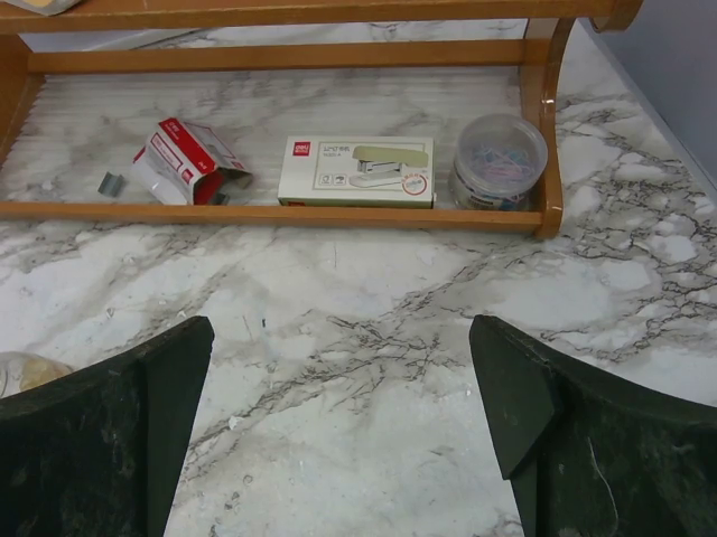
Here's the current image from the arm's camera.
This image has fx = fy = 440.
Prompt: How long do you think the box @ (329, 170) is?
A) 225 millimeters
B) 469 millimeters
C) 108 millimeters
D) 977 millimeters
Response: C

